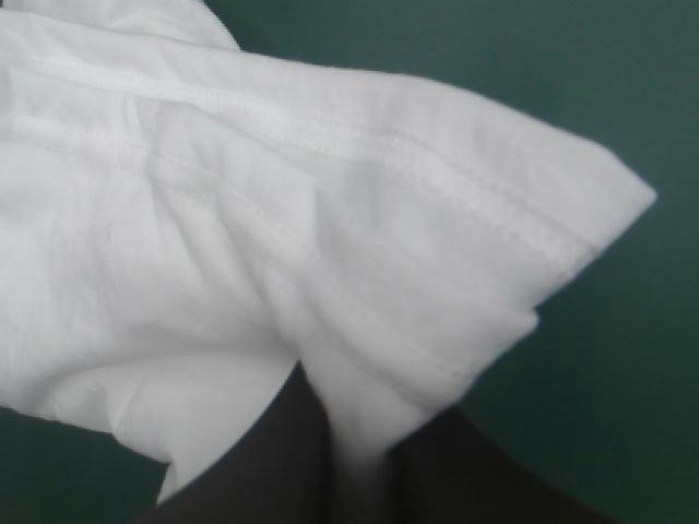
### Please tell me whether the surface at (x=347, y=464) or the surface at (x=638, y=431) is farther from the camera.
The surface at (x=638, y=431)

### Please tell me whether the surface at (x=608, y=308) or the surface at (x=402, y=476) is farther from the camera.
The surface at (x=608, y=308)

### How much distance separates the camera from the surface at (x=652, y=55) in millimeters? No need to be exact.
163 millimetres

### Let me check the distance from the surface at (x=638, y=431) to the surface at (x=382, y=22). I need it in millimeters. No need to be exact.
164 millimetres

### the camera and the surface at (x=382, y=22) more than 97 millimetres apart? Return a boolean.
True

### Depth estimate for the surface at (x=664, y=318), please. I need it in millimeters. No need to be exact.
178 millimetres

